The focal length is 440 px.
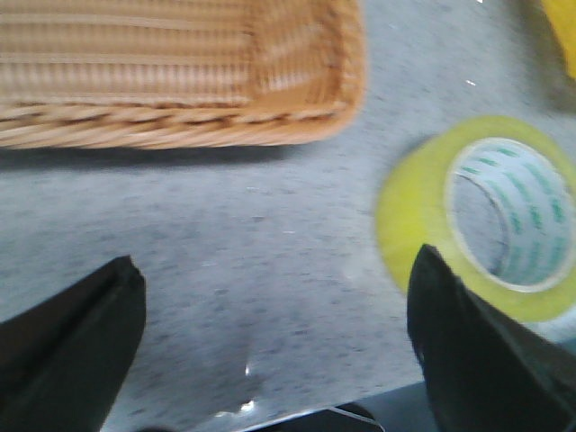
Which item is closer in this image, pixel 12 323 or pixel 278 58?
pixel 12 323

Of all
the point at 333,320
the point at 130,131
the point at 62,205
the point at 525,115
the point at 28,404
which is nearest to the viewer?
the point at 28,404

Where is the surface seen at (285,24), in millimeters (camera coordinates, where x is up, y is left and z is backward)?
(90, 2, -233)

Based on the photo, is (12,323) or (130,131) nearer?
(12,323)

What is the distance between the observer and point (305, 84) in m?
0.214

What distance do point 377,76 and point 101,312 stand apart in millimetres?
248

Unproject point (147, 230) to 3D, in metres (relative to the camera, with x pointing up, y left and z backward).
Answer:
(-0.017, 0.069, -0.216)

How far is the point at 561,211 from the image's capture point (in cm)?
25.0

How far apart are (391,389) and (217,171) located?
14.5 cm

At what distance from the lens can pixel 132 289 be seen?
0.096m

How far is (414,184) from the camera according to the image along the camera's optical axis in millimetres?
224

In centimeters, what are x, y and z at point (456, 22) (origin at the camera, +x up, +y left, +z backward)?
(12.7, -12.3, -32.6)

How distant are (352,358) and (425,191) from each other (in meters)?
0.093

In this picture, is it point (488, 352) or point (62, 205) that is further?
point (62, 205)

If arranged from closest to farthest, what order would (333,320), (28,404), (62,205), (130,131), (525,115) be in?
(28,404) < (130,131) < (62,205) < (333,320) < (525,115)

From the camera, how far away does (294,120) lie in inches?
7.27

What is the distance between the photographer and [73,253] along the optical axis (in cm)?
20.3

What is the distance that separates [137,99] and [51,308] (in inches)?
6.48

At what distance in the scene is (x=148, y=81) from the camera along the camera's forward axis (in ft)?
0.749

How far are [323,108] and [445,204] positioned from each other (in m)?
0.080

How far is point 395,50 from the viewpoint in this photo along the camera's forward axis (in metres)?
0.301

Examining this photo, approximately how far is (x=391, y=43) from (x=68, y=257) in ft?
0.776

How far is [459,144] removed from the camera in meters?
0.232
